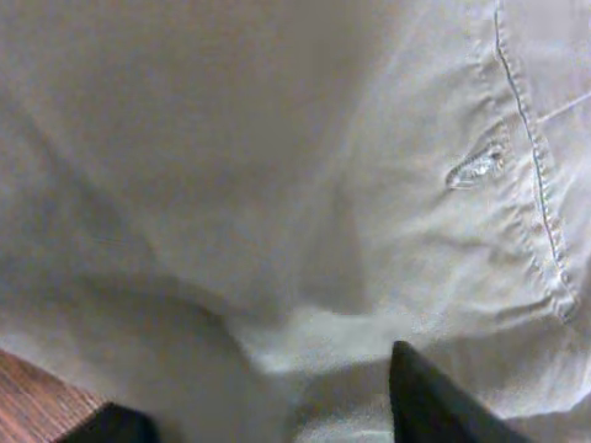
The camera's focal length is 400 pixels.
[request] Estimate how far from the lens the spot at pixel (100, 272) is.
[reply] I'd say 4.4 in.
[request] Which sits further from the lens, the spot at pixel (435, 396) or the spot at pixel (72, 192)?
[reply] The spot at pixel (72, 192), by depth.
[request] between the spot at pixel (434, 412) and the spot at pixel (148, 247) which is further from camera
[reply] The farther one is the spot at pixel (148, 247).
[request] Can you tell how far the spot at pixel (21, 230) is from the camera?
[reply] About 4.0 in.
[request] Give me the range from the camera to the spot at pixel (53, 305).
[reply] The spot at pixel (53, 305) sits about 4.0 in away.
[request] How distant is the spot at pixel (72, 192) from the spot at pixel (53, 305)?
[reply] Somewhere around 1.2 in.
